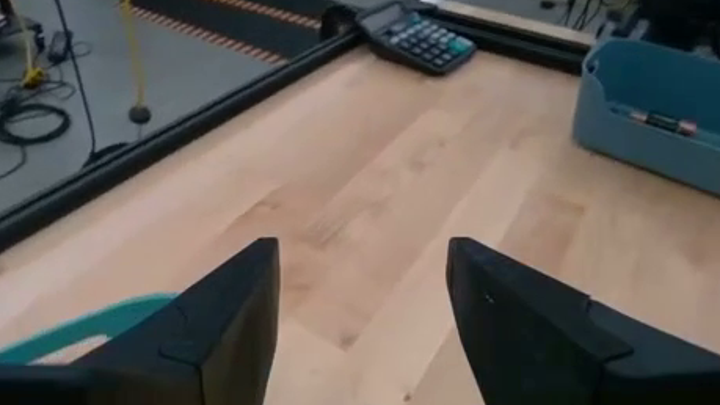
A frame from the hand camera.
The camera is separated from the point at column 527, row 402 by eight centimetres.
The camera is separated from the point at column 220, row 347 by six centimetres.
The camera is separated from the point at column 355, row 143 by fifty-two centimetres.
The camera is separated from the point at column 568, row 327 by seven centimetres.
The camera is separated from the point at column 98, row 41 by two hundred sixty-five centimetres.
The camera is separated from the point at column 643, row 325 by seven centimetres.
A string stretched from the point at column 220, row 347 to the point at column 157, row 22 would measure three hundred twenty-five centimetres.
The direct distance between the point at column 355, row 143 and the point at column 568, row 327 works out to forty-five centimetres.
